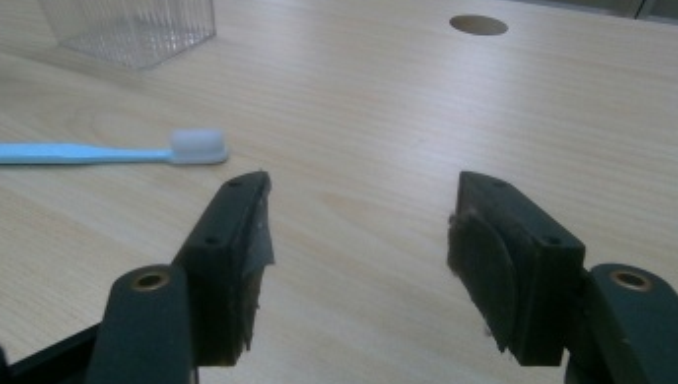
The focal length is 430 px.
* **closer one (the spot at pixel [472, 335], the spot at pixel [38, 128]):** the spot at pixel [472, 335]
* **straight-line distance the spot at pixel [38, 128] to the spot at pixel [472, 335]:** 24.9 cm
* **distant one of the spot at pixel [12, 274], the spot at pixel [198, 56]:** the spot at pixel [198, 56]
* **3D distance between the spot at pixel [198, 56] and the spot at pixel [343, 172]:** 16.6 cm
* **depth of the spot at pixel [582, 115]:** 26.8 cm
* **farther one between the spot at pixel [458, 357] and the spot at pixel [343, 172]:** the spot at pixel [343, 172]
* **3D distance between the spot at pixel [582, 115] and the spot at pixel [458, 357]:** 19.2 cm
